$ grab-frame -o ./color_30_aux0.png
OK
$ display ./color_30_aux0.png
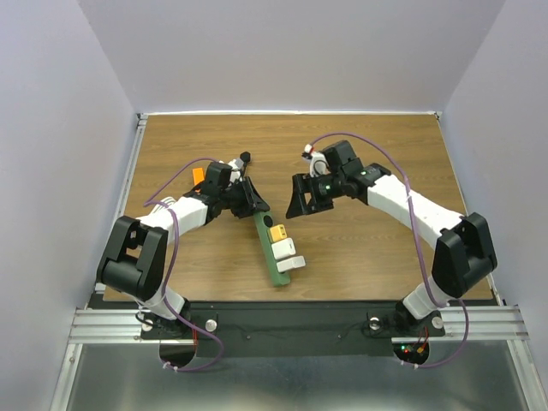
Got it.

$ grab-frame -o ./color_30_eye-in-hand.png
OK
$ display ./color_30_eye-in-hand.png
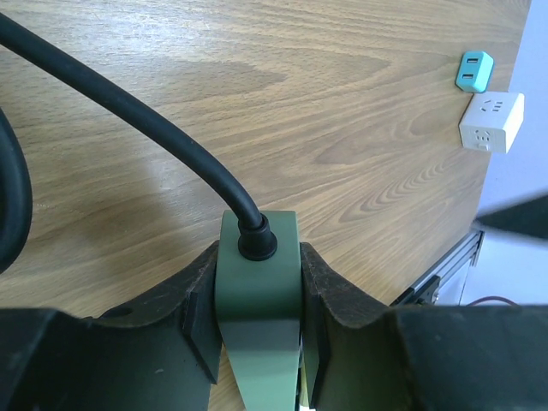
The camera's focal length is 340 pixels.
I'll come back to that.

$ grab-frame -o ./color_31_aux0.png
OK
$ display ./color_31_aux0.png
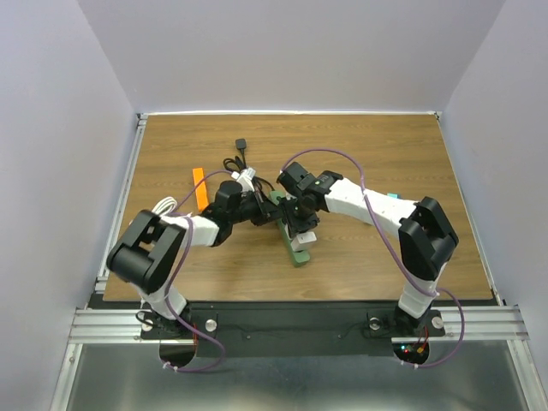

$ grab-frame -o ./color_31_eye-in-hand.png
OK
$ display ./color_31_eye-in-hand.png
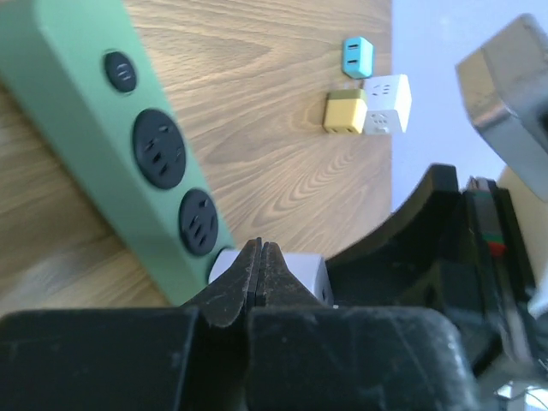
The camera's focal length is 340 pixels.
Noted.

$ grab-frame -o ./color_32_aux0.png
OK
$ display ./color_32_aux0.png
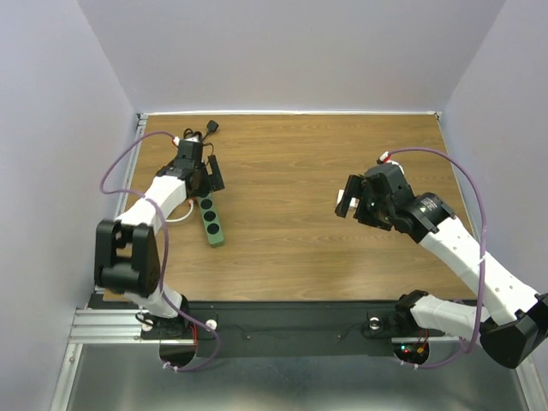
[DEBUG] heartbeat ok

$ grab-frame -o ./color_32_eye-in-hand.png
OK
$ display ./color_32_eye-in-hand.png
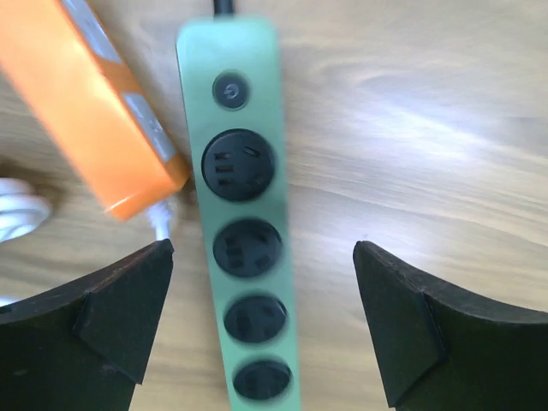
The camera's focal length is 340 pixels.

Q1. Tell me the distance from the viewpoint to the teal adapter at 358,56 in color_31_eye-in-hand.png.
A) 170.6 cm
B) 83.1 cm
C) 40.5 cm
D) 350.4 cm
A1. C

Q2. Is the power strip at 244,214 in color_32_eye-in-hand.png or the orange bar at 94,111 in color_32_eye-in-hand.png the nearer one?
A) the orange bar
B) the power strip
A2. A

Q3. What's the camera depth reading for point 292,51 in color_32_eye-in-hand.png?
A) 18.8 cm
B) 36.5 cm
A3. A

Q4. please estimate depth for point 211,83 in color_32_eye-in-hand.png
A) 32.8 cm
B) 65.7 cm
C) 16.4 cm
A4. C

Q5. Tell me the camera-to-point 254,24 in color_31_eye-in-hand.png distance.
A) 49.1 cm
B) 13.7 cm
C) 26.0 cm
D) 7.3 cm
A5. C

